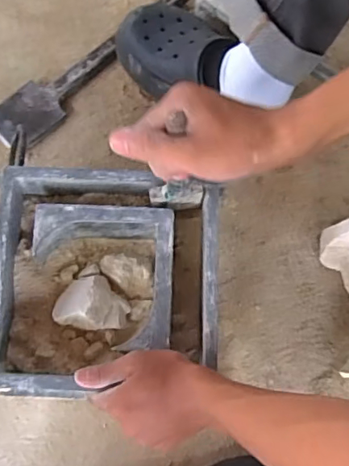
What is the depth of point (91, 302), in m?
0.527
